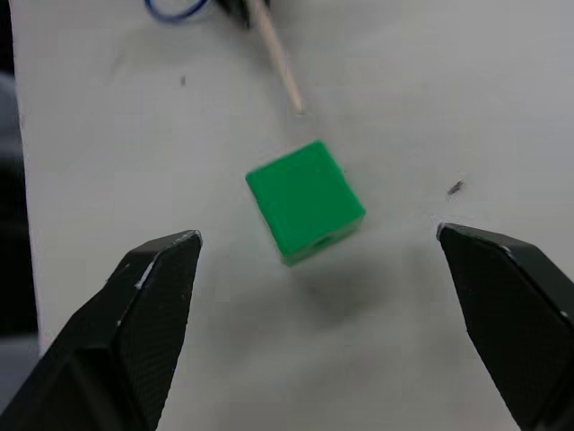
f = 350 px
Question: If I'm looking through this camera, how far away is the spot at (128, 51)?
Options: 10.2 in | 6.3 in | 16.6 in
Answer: 6.3 in

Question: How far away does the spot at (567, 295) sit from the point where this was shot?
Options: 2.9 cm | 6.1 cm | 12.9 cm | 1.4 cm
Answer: 6.1 cm

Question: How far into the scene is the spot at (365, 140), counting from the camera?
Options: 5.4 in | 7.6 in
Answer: 5.4 in

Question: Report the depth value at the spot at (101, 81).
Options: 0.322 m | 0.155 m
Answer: 0.155 m

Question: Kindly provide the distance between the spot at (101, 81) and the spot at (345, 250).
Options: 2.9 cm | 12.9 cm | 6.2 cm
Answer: 12.9 cm

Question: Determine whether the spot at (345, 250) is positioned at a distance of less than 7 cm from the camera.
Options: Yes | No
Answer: No

